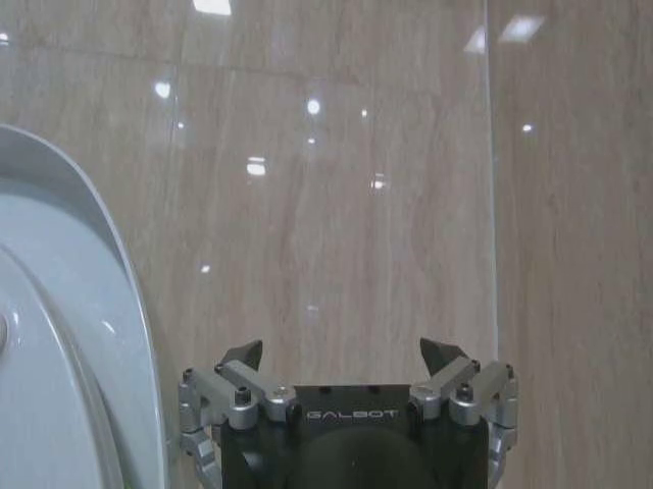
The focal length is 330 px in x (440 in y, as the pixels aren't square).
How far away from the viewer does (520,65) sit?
44.6 cm

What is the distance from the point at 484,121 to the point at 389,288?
0.816ft

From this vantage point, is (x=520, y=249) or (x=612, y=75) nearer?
(x=612, y=75)

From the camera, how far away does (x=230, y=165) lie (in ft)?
1.52

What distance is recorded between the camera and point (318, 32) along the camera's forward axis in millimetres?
502

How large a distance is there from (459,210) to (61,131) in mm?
563

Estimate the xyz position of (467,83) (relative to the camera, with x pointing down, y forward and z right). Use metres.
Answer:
(-0.194, 0.513, 0.218)

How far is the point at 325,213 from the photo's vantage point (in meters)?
0.46

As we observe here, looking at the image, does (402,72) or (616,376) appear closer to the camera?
(616,376)

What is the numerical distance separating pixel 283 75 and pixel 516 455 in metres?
0.49

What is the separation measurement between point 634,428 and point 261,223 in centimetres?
41.3

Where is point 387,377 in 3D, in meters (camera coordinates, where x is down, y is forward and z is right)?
(0.129, 0.442, 0.079)

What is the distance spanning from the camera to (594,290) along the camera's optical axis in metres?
0.31

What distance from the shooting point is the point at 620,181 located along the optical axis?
0.29 meters

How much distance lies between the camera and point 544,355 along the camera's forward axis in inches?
14.58

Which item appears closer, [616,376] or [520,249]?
[616,376]

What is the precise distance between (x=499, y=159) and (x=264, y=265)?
356mm

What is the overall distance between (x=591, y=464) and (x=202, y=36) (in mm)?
606

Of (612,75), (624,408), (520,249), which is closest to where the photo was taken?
(624,408)

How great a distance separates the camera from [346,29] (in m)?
0.51

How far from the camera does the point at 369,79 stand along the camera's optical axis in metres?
0.50

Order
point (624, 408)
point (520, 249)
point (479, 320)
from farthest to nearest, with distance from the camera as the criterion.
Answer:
point (479, 320) → point (520, 249) → point (624, 408)

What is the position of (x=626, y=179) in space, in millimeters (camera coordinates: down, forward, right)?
(-46, 288, 264)
